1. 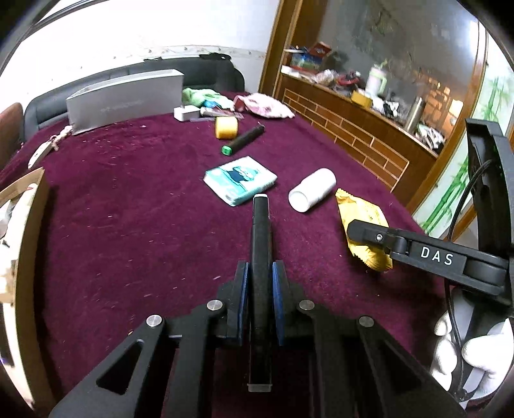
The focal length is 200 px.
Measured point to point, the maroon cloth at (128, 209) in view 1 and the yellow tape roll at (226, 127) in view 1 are 20.7 cm apart.
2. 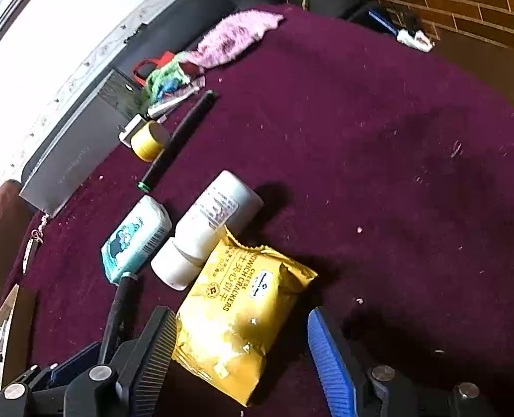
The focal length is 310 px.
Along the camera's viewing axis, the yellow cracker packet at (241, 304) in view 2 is 13.3 cm out.
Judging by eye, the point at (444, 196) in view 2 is 12.7 cm from the camera.
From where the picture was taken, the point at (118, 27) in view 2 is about 130.6 cm away.
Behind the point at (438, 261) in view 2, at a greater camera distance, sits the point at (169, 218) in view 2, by 14.5 cm.
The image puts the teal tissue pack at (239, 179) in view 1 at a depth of 22.0 cm.
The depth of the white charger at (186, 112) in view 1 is 34.6 cm.
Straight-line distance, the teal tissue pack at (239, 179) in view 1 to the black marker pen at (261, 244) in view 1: 11.1 cm.
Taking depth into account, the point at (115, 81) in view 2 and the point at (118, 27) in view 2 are 117.0 cm apart.
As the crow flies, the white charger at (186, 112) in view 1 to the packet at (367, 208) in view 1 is 37.3 cm.
